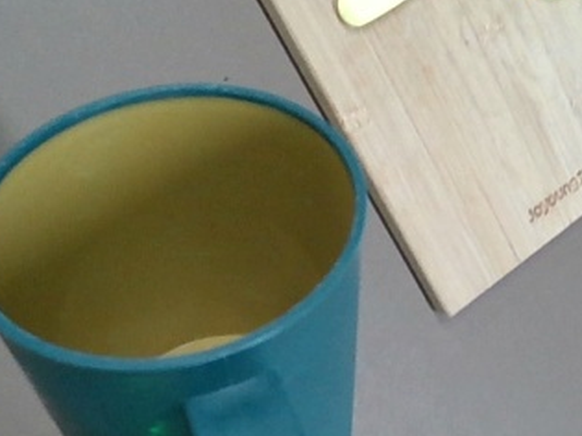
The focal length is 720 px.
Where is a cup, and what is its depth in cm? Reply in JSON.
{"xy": [157, 250], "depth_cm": 18.6}
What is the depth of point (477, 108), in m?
0.46
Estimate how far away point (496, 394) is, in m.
0.51
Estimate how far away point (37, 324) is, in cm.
16.2
